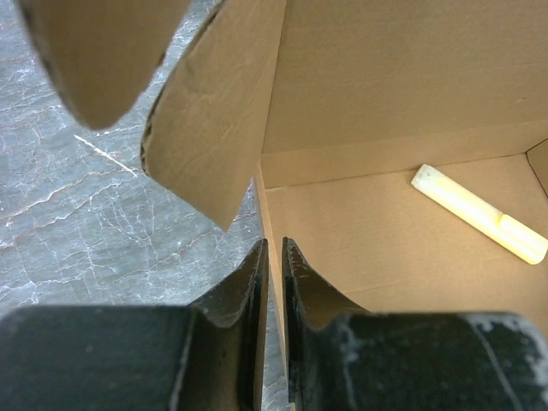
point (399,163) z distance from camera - 28 centimeters
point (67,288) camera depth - 25 centimeters
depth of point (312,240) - 27 centimeters
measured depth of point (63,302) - 24 centimeters
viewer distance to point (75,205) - 27 centimeters
